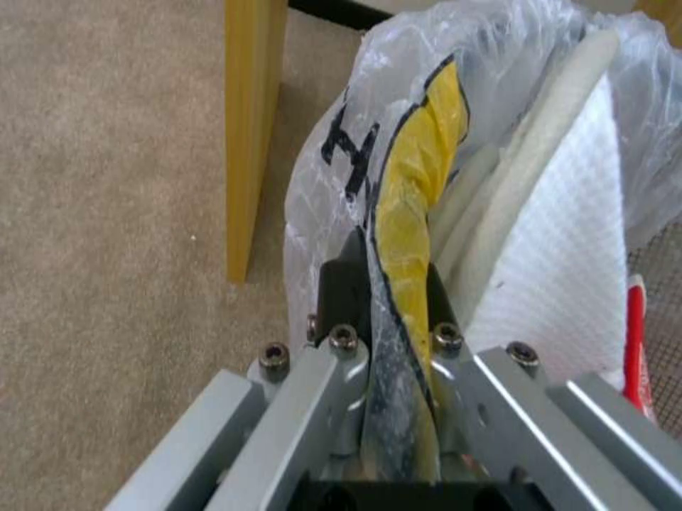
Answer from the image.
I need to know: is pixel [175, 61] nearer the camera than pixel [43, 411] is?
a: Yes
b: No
b: No
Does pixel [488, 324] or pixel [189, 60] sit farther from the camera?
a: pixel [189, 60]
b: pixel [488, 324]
a: pixel [189, 60]
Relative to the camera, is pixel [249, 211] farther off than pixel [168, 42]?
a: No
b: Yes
a: No
